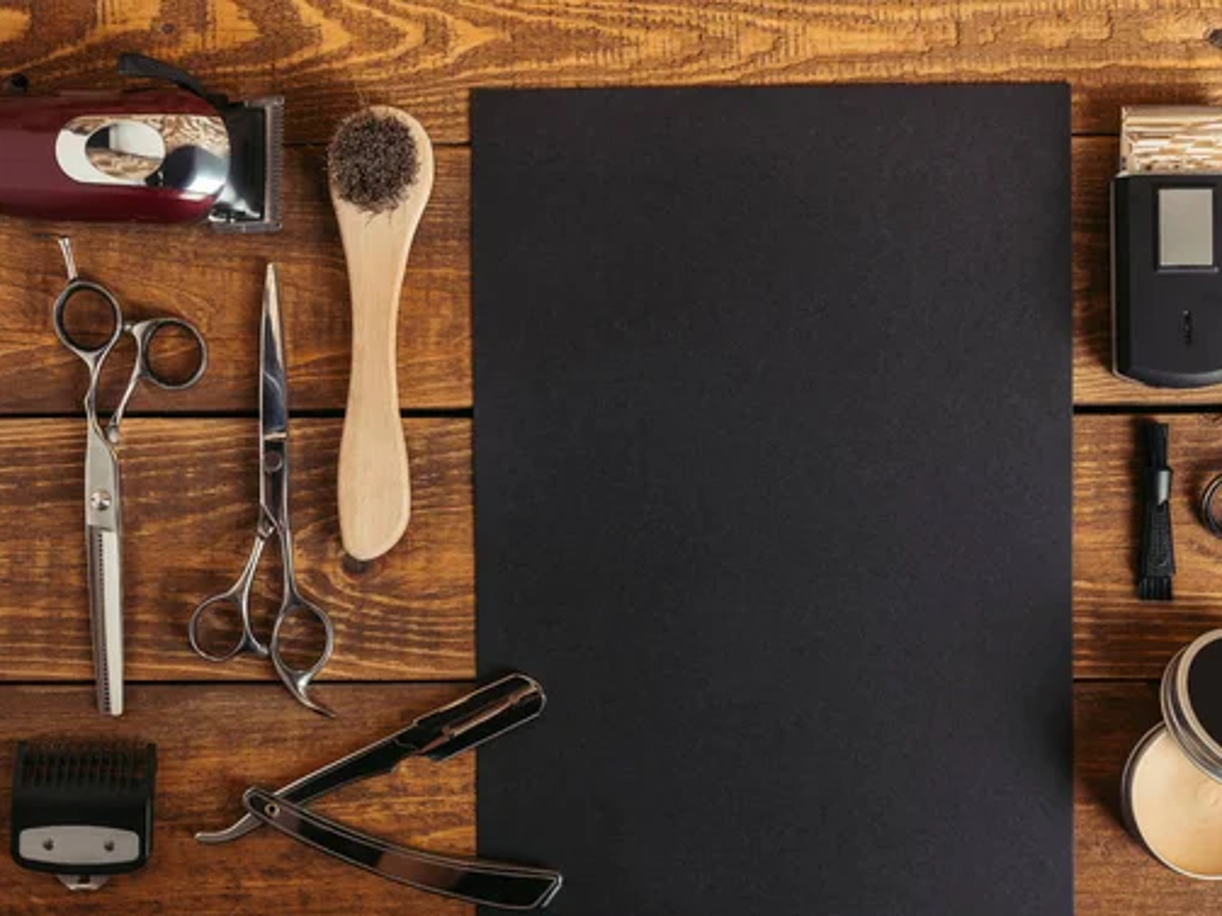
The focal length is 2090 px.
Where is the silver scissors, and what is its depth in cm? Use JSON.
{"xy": [110, 462], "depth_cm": 73.7}
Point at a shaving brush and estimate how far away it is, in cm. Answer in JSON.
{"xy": [377, 283], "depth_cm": 73.1}
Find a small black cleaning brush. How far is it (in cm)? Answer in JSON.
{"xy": [1157, 518], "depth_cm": 73.5}
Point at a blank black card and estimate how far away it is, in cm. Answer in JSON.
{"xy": [781, 501], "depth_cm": 74.4}
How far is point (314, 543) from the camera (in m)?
0.748
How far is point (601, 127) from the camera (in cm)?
74.3
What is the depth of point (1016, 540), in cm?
74.3
